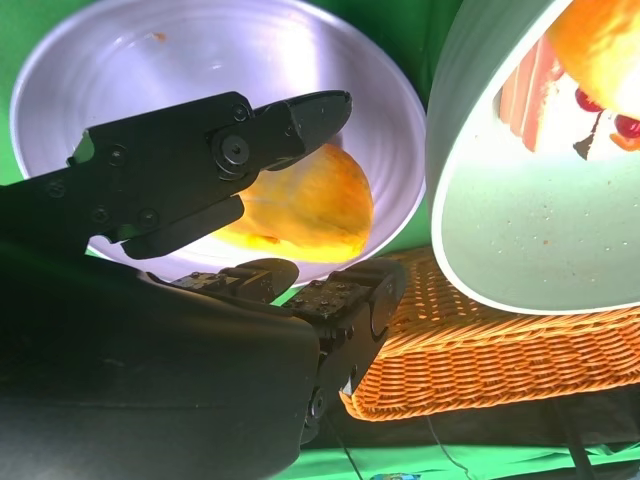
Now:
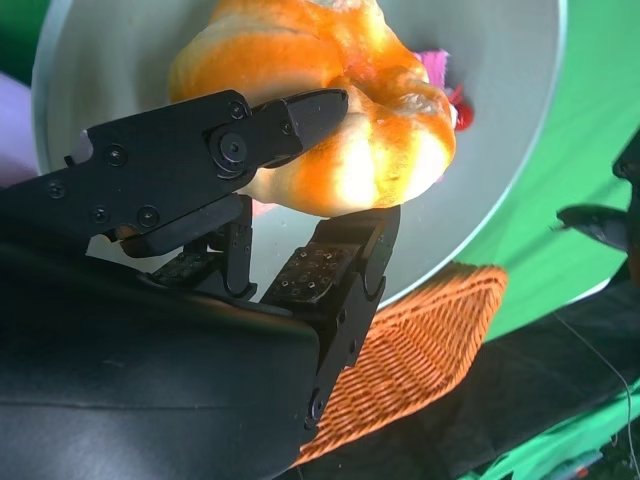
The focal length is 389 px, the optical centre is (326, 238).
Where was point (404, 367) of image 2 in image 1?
[593, 344]
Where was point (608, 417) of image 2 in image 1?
out of view
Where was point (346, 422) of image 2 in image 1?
[520, 383]
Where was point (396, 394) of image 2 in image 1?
[579, 369]
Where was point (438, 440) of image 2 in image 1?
[572, 405]
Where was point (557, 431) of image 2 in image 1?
out of view
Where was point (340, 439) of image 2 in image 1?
[513, 397]
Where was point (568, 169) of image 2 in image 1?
out of view
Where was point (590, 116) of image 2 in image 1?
out of view
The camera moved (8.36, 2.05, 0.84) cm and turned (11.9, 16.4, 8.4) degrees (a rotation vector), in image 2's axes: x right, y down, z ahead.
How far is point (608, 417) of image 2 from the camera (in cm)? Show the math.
In image 1: out of view, so can't triangulate
Estimated depth ≈ 86.0 cm
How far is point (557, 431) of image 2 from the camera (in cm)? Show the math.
In image 1: out of view, so can't triangulate
Estimated depth ≈ 76.7 cm
